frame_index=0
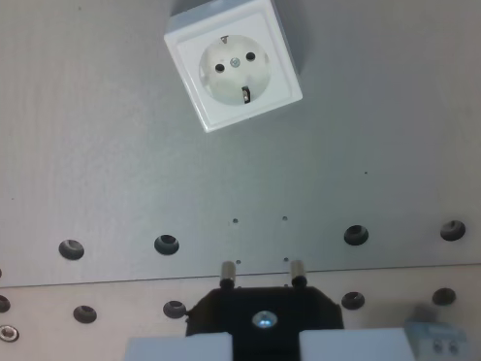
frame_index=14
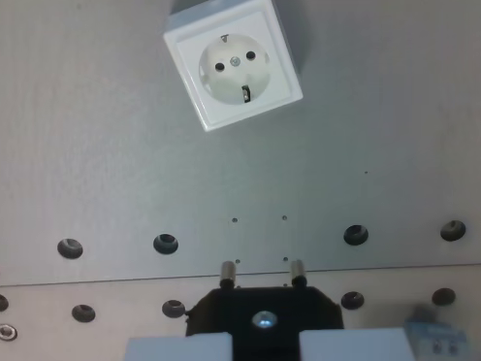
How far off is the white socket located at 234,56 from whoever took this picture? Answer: Roughly 0.332 meters.
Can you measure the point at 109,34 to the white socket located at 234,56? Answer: Straight line: 0.082 meters.
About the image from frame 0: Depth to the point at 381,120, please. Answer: 0.388 meters or so.
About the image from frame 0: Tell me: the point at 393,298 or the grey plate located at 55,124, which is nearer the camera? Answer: The grey plate located at 55,124, it seems.
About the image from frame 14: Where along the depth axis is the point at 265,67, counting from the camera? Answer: Estimated at 0.331 meters.
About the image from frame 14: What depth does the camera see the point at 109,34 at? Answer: About 0.359 meters.
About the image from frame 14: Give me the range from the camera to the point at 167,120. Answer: The camera is 0.385 meters from the point at 167,120.
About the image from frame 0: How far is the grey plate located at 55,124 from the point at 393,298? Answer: Approximately 0.282 meters.
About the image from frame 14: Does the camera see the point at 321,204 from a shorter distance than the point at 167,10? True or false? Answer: False
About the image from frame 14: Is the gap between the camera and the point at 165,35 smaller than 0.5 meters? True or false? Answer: True
